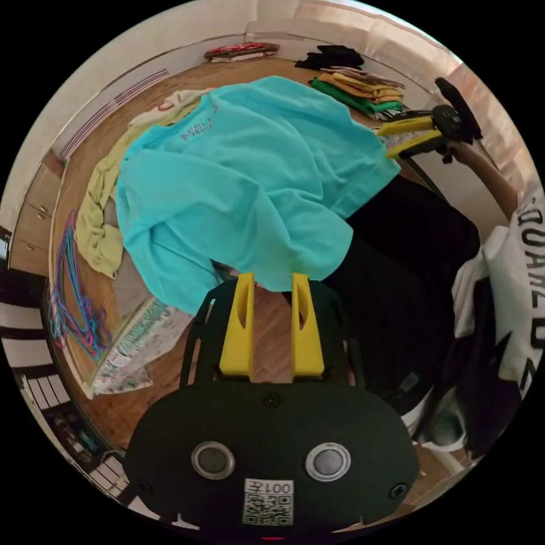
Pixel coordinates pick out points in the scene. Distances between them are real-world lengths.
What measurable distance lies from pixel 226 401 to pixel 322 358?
46mm

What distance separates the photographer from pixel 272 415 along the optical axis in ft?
0.134

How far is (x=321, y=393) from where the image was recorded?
4.7 cm

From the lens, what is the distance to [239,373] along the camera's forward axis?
61 millimetres

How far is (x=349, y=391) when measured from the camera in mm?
46

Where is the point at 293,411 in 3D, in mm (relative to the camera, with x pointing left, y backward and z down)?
(-6, -42, 45)

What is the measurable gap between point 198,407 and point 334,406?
0.049 m

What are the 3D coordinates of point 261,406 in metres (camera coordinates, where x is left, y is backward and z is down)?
(0.004, -0.044, 0.044)

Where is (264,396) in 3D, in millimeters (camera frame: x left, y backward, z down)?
(3, -47, 42)

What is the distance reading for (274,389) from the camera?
4.9cm

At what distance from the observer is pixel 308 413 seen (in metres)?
0.042

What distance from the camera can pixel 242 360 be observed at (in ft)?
0.215

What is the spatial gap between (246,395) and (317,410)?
0.025m

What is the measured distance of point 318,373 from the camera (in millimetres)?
62

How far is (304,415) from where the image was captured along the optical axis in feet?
0.134
